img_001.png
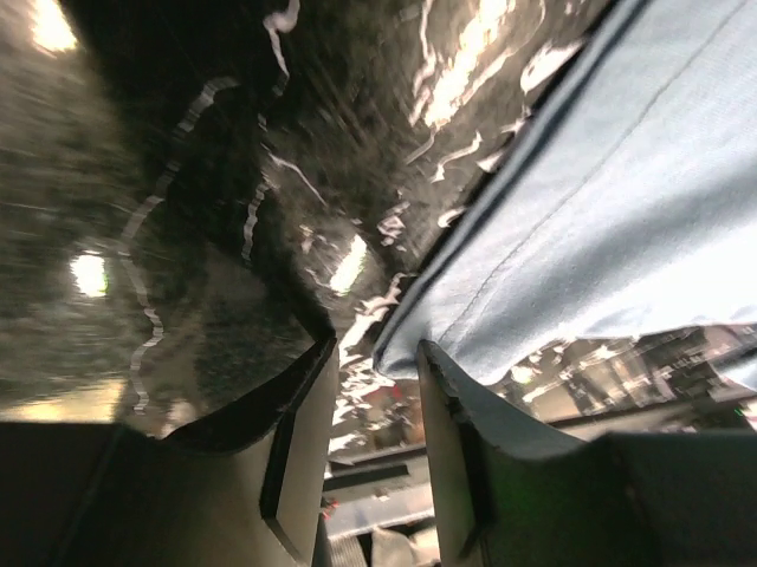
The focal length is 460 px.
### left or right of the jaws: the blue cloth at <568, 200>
Right.

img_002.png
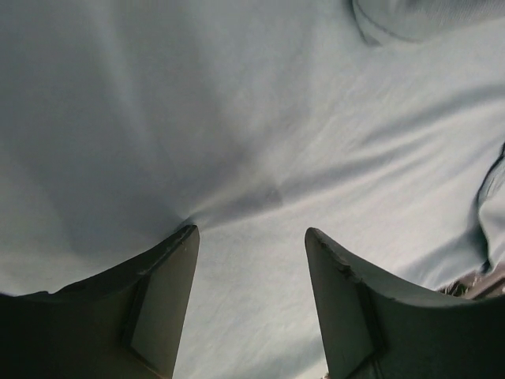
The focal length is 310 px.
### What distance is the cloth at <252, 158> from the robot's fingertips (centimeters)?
Around 3.6 centimetres.

